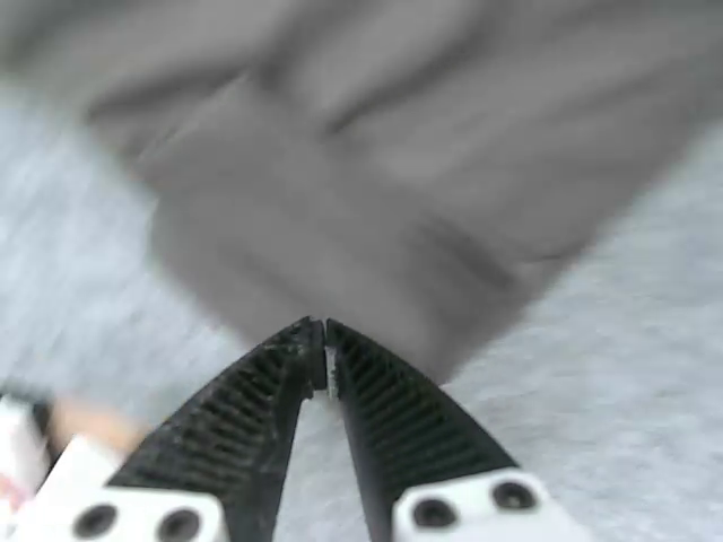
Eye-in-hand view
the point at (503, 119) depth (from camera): 15.3 centimeters
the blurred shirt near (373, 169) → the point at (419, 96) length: 2.5 centimeters
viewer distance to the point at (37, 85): 14.2 centimeters
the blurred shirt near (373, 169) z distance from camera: 15.6 centimeters
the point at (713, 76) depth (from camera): 15.1 centimeters
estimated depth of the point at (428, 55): 14.4 centimeters
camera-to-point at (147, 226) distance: 15.9 centimeters
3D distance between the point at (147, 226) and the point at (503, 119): 11.3 centimeters
